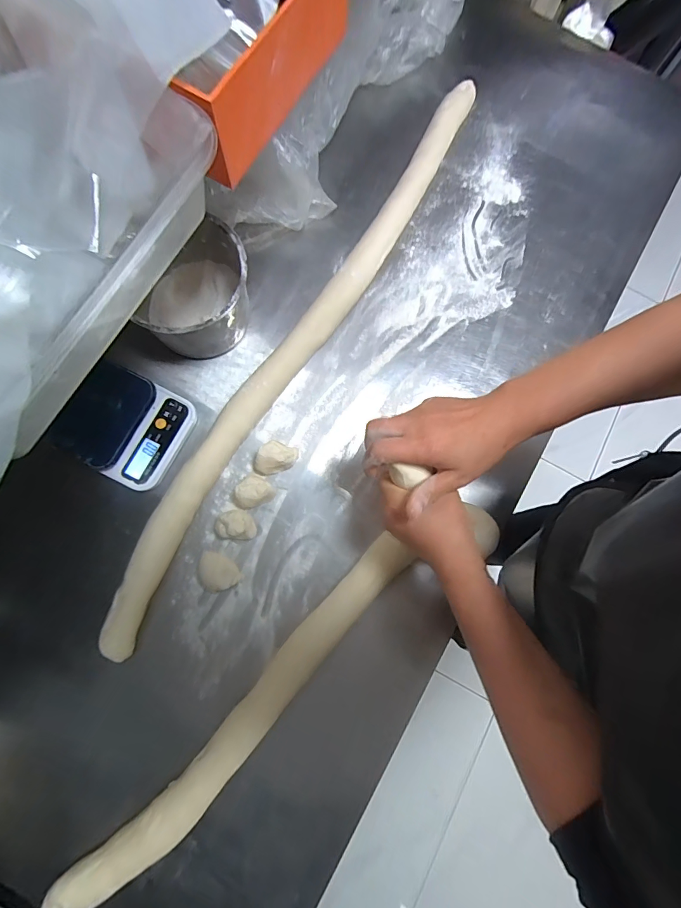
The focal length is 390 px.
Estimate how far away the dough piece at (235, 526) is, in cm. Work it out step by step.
Edge pixels: (214, 526), (256, 526)
Physical size ≈ 5.4 cm
Size in the image = 256 − 214 = 42 px
Depth = focal length × physical size ÷ size in the image = 390 × 5.4 ÷ 42 = 50.1 cm
